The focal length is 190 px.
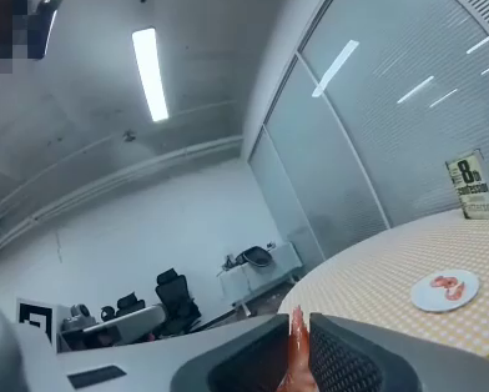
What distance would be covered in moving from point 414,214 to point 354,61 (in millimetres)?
1096

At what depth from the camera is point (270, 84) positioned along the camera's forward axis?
6.671 feet

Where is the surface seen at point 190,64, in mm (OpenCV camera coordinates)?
(-846, -1855, 2524)

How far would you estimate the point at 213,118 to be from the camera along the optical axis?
133.57 inches

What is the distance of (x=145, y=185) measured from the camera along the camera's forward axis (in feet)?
11.07

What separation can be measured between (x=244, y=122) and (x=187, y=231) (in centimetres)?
198.1

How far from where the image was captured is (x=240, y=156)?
3679 millimetres

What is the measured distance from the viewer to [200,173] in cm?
352.3

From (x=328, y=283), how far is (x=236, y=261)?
2.26 metres

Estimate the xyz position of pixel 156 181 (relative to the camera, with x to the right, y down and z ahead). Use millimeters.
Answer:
(-1569, -271, 3416)

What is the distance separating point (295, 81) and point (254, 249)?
7.095 feet

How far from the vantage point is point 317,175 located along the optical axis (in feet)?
5.71

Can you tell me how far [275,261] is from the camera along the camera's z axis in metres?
2.67

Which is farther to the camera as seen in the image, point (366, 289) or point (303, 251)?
point (303, 251)

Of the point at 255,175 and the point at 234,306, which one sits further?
the point at 255,175

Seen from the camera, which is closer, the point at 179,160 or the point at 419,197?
the point at 419,197

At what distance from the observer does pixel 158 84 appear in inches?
74.05
